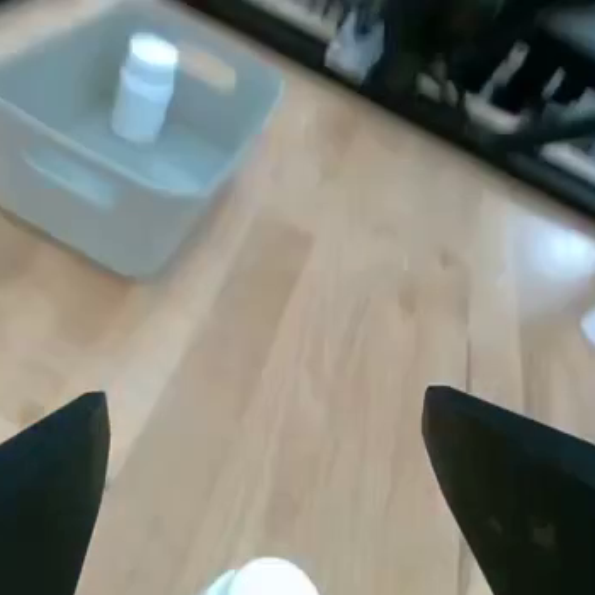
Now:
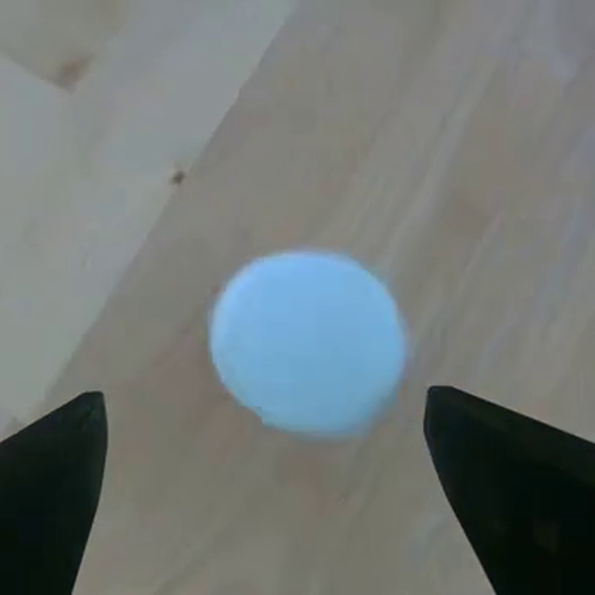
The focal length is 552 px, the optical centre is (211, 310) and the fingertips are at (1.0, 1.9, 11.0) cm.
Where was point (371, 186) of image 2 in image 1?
[226, 486]
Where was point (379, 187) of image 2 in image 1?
[232, 487]
